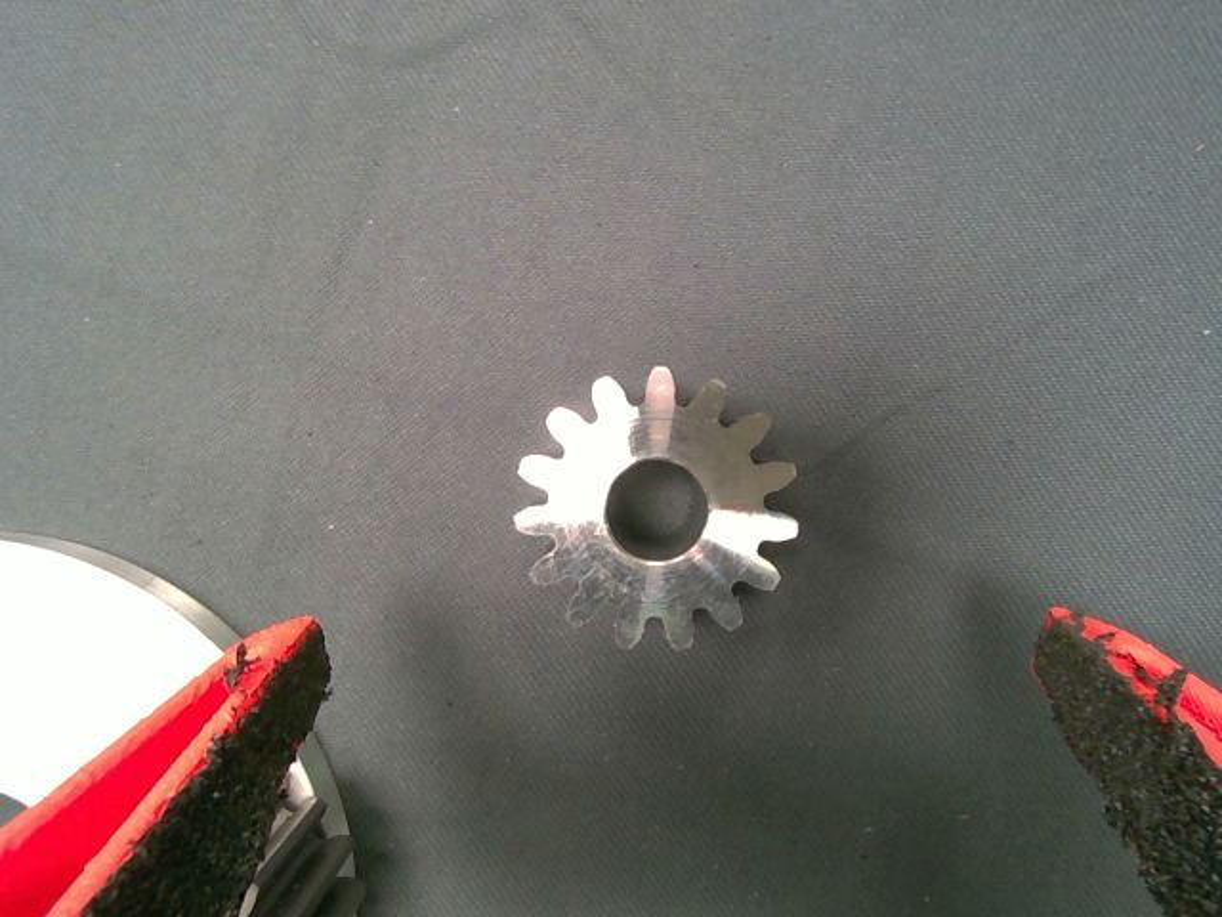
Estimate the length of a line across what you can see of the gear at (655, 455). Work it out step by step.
True size ≈ 3.9 cm
Endpoints: (655, 369), (655, 616)
Size in the image = 616 − 369 = 247 px
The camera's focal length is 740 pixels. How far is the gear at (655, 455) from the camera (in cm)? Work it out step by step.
Depth = focal length × true size ÷ size in the image = 740 × 3.9 ÷ 247 = 11.7 cm
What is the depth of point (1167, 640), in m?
0.129
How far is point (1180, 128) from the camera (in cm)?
12.5
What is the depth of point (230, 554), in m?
0.131
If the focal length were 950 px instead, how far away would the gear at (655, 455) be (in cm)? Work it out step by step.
Depth = focal length × true size ÷ size in the image = 950 × 3.9 ÷ 247 = 15.0 cm
